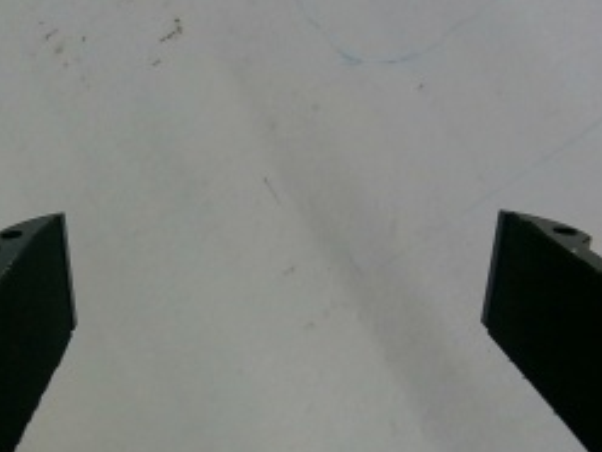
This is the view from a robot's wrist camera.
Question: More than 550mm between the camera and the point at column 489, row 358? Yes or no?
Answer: no

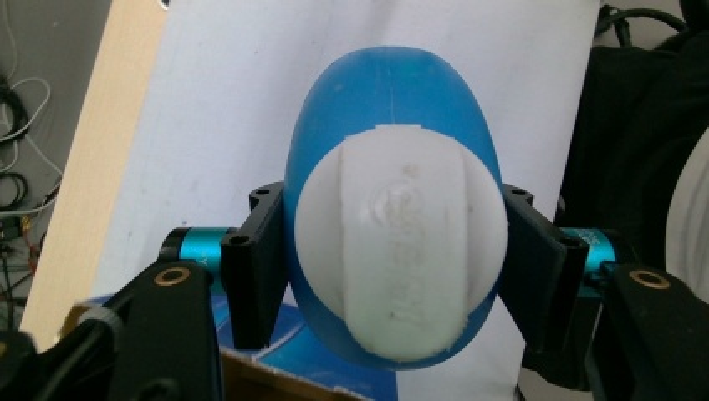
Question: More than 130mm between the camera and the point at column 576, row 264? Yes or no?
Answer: no

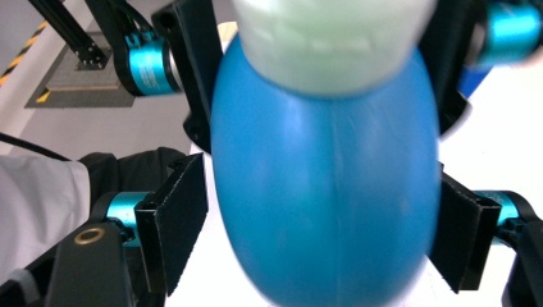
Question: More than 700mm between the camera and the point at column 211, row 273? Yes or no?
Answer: no

